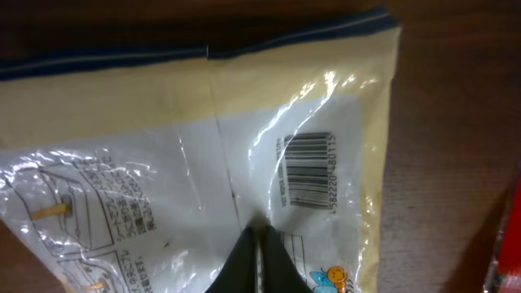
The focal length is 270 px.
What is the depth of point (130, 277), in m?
0.11
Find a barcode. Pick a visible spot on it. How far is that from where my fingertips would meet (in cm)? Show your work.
Where the fingertips would meet: at (258, 240), depth ≈ 9.5 cm
Barcode: at (310, 147), depth ≈ 9.9 cm
Forward = object depth - fingertip depth = 9.9 - 9.5 = 0.4 cm
Right of the fingertips ≈ 1.9 cm
Down from the fingertips ≈ -3.4 cm
Distance = √(forward² + right² + down²) = √(0.4² + 1.9² + (-3.4)²) = 3.9 cm
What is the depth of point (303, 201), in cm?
10.4
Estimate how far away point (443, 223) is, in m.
0.12
